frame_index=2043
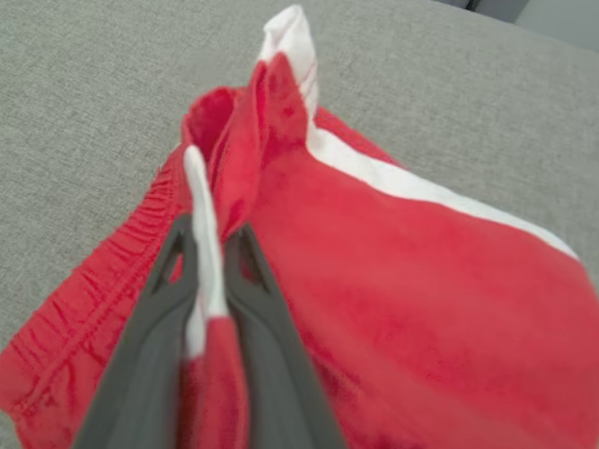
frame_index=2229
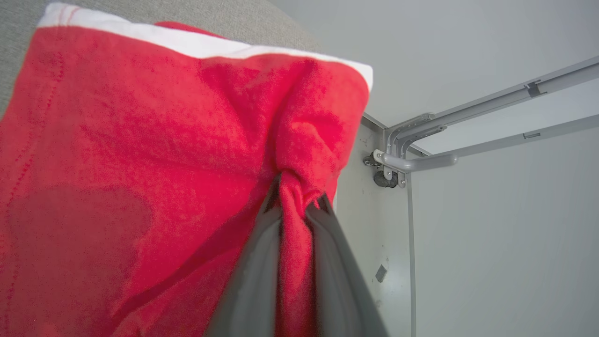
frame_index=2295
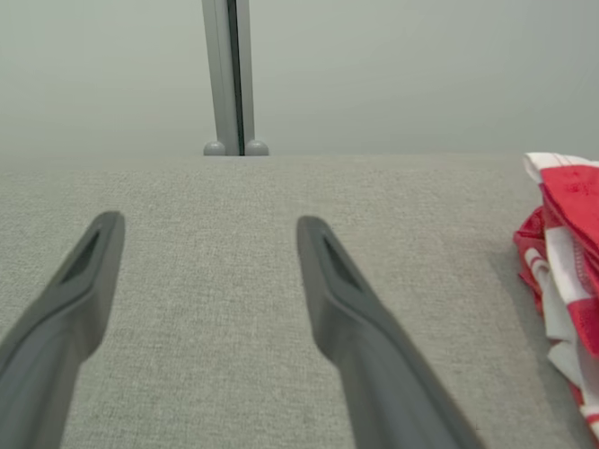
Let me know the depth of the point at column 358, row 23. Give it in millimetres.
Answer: 619
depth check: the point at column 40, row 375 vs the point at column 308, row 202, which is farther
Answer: point at column 308, row 202
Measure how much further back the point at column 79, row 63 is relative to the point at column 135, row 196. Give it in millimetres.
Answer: 283
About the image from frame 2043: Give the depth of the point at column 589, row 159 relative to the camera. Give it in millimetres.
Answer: 208
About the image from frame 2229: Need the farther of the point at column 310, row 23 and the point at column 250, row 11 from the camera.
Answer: point at column 310, row 23
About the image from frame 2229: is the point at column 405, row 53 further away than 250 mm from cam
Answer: yep
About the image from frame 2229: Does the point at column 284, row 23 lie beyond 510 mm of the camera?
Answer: nope
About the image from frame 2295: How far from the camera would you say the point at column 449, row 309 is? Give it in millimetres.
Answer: 266
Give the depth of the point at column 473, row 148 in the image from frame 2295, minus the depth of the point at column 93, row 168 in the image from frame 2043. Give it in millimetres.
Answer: 553
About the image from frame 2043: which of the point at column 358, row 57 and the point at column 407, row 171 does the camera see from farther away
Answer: point at column 358, row 57
